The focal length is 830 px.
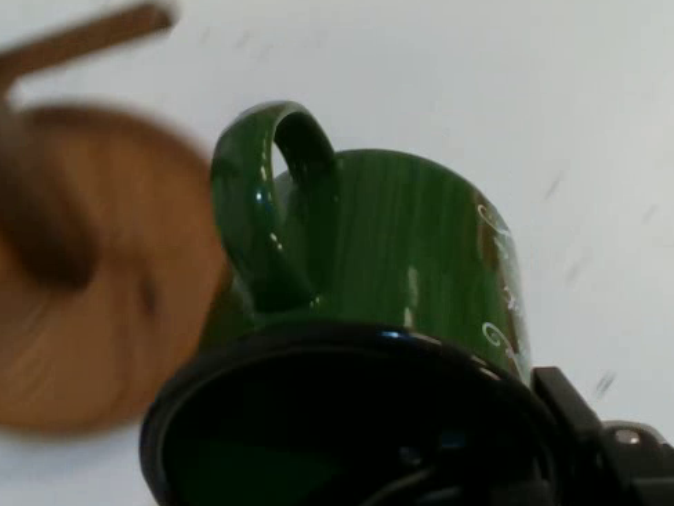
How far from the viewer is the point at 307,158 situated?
0.173 m

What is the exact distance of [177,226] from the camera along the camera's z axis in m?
0.369

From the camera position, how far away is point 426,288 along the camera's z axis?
0.146 meters

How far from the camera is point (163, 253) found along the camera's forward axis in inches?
14.26

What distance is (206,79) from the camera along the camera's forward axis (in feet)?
1.335

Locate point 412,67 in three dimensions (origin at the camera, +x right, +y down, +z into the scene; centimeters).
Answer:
(3.7, -9.2, 41.5)

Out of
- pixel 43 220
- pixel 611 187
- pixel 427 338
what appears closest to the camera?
pixel 427 338

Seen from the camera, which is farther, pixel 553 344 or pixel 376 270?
pixel 553 344

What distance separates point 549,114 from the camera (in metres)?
0.404

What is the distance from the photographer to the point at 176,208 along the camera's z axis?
373 millimetres

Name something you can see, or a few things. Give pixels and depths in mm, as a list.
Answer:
- green mug [390,284]: 144 mm

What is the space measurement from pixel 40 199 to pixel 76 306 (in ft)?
0.231

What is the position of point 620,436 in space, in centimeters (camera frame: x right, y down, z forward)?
(4.7, 3.0, 13.7)

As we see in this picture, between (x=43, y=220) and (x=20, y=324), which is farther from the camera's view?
(x=20, y=324)

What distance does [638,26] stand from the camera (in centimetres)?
43.1

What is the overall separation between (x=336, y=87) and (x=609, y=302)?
0.537 ft

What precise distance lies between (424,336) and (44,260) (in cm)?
23.0

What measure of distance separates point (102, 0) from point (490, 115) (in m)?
0.201
